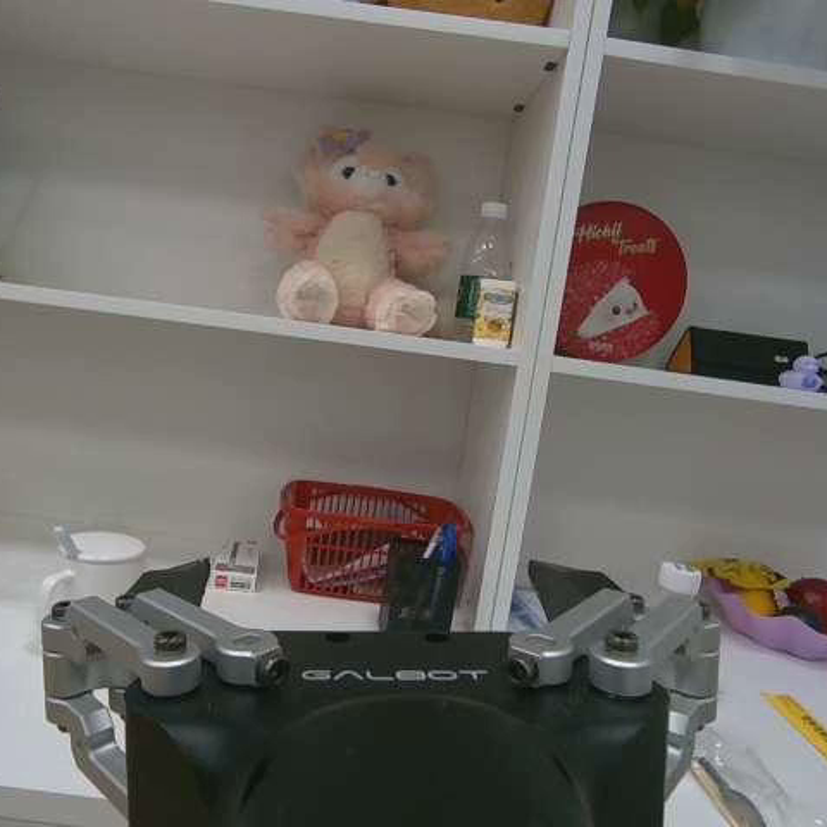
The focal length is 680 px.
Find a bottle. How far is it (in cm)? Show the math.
Location: (486, 257)
Edges: (462, 265), (508, 280)
Apparent size = √((508 − 462)² + (280 − 265)²) = 48 px
Actual size ≈ 6.0 cm
Depth = focal length × actual size ÷ apparent size = 680 × 6.0 ÷ 48 = 85.0 cm
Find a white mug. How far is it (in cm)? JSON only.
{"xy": [107, 560], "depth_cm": 65.3}
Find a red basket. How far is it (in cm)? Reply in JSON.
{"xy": [336, 529], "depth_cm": 84.3}
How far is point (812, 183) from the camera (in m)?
0.977
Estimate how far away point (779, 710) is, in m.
0.736
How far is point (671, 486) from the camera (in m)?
1.033
